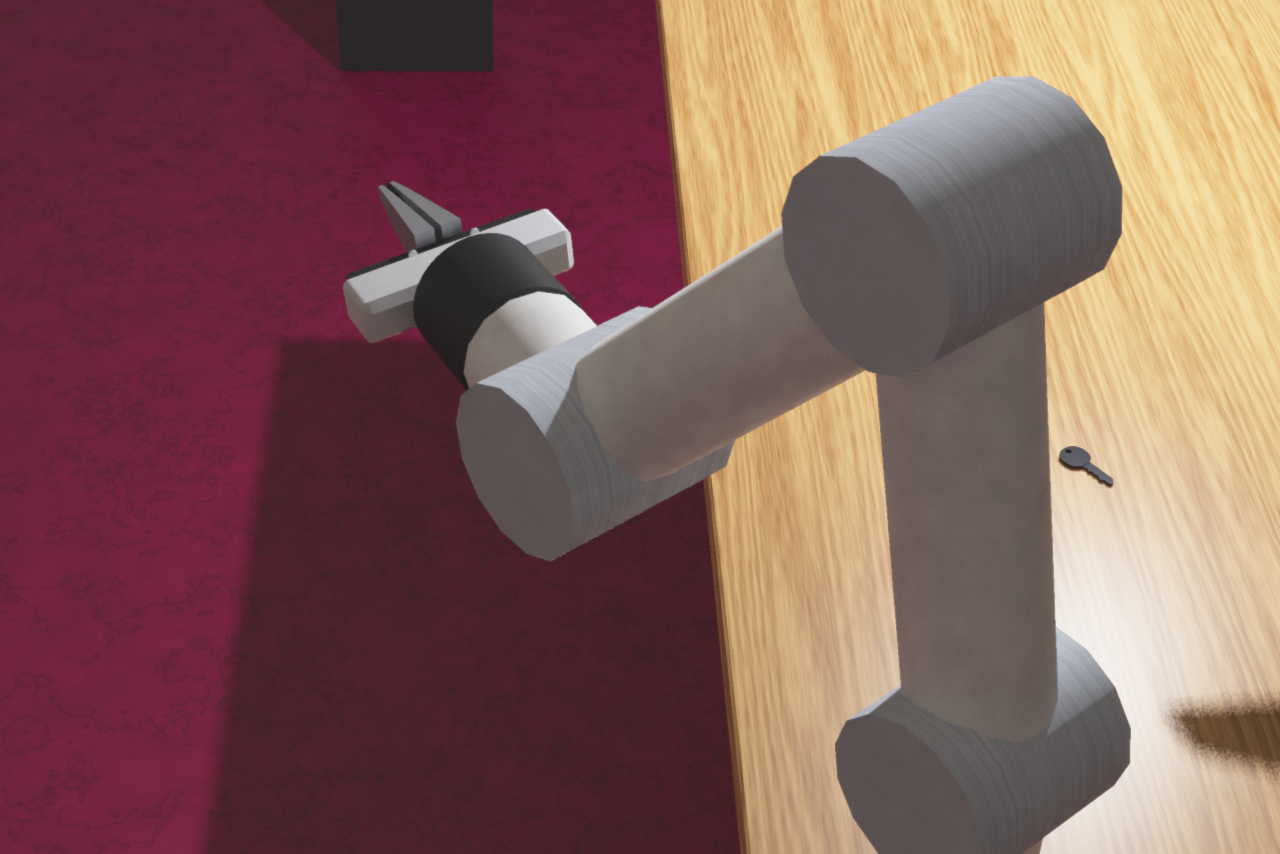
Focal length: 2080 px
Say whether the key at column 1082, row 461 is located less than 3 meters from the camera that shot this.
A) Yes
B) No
A)
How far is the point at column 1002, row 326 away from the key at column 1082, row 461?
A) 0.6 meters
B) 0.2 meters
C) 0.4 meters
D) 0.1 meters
A)
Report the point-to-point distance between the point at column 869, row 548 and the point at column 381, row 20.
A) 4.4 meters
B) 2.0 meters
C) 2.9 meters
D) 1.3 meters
B)
